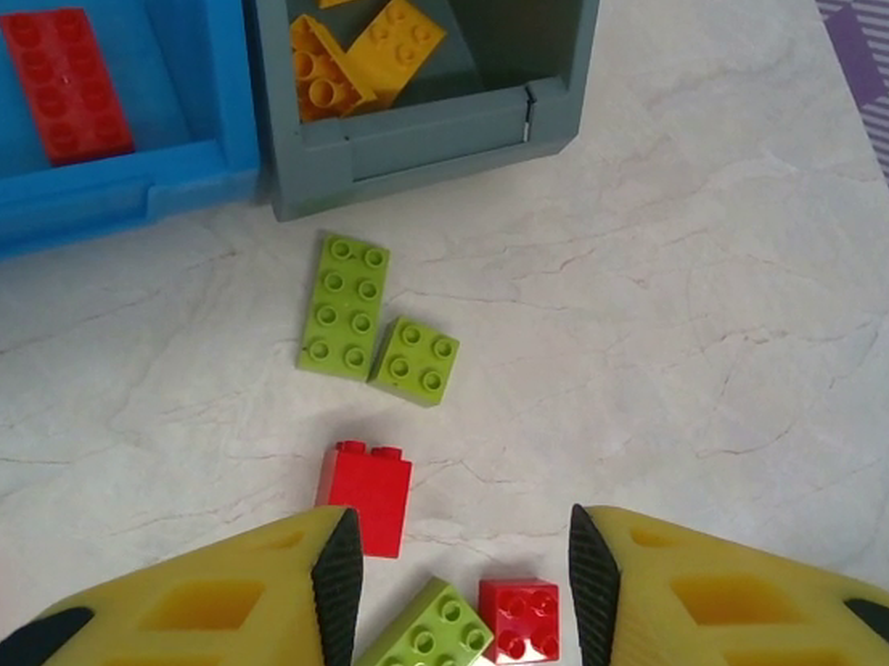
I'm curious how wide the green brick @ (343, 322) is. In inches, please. approx. 1.2in
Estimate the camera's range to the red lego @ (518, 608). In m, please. approx. 0.276m
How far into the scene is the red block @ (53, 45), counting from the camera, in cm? approx. 25.5cm
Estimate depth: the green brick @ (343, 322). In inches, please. approx. 11.3in
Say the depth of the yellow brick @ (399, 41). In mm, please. approx. 318mm
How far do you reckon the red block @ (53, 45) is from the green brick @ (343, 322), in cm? approx. 16.3cm
